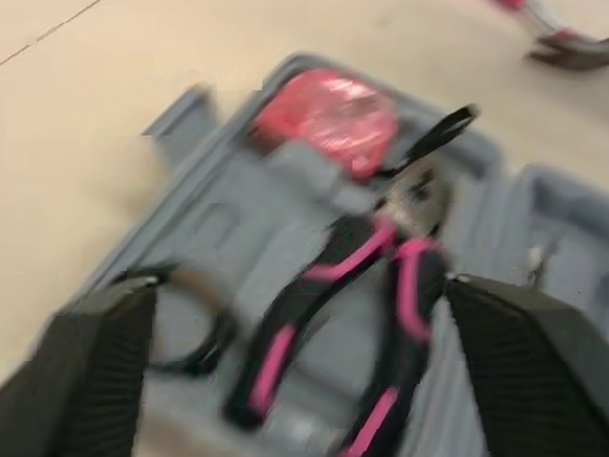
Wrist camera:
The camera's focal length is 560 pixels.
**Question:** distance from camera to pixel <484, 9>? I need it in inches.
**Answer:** The distance between the lens and pixel <484, 9> is 17.3 in.

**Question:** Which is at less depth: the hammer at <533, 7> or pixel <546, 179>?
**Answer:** Of the hammer at <533, 7> and pixel <546, 179>, the camera is closer to pixel <546, 179>.

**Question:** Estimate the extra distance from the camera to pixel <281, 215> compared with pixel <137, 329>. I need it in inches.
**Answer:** The depth gap between pixel <137, 329> and the farther pixel <281, 215> is 5.5 in.

